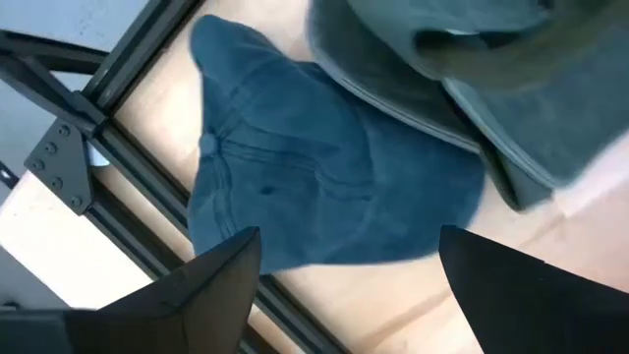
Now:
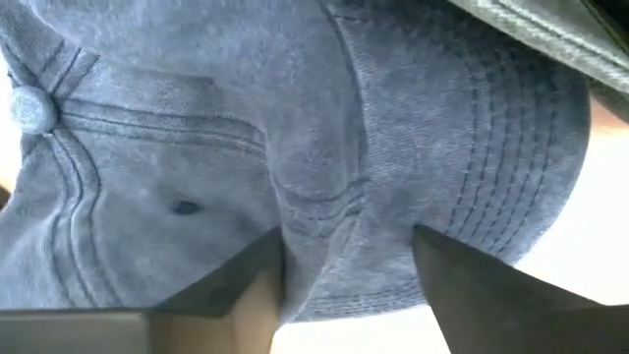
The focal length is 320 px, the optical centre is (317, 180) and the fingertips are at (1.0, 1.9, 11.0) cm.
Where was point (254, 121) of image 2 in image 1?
[311, 155]
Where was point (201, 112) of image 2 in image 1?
[286, 150]
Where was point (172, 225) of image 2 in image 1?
[262, 199]
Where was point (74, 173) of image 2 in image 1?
[222, 172]
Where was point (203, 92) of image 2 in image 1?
[288, 142]
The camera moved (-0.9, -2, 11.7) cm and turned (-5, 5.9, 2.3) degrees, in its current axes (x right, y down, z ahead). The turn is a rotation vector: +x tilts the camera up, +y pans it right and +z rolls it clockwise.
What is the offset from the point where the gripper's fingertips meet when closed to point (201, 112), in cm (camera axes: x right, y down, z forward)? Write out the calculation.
Same point in image 1: (286, 150)
Lens distortion: small
Corrected for the turn = (286, 150) rotated by (5, -5.9, -2.3) degrees = (250, 123)
Shift in x = 250 - 201 = 49 px
Pixels from centre = 250 - 317 = -67 px
Depth = (focal length * move right - pixels from centre * move ahead) / shift = (320 * (-0.9) - (-67) * 11.7) / 49 = (-288 - (-783.9)) / 49 = 495.9 / 49 = 10.1 cm
Right of the camera = (x - centre x) * depth / focal length = (201 - 317) * 10.1 / 320 = -3.7 cm
Down from the camera = (y - centre y) * depth / focal length = (112 - 180) * 10.1 / 320 = -2.1 cm
From the fingertips = (right, down, depth) - fingertips = (-3.7, -2.1, 10.1) - (1.0, 1.9, 11.0) = (-4.7, -4.0, -0.9) cm
Would the fingertips close on that exact spot? no
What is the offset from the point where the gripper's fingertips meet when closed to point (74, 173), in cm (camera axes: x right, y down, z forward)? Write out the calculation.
Same point in image 1: (222, 172)
Lens distortion: small
Corrected for the turn = (222, 172) rotated by (5, -5.9, -2.3) degrees = (183, 148)
Shift in x = 183 - 74 = 109 px
Pixels from centre = 183 - 317 = -134 px
Depth = (focal length * move right - pixels from centre * move ahead) / shift = (320 * (-0.9) - (-134) * 11.7) / 109 = (-288 - (-1567.8)) / 109 = 1279.8 / 109 = 11.7 cm
Right of the camera = (x - centre x) * depth / focal length = (74 - 317) * 11.7 / 320 = -8.9 cm
Down from the camera = (y - centre y) * depth / focal length = (173 - 180) * 11.7 / 320 = -0.3 cm
From the fingertips = (right, down, depth) - fingertips = (-8.9, -0.3, 11.7) - (1.0, 1.9, 11.0) = (-9.9, -2.2, 0.7) cm
Would the fingertips close on that exact spot? no
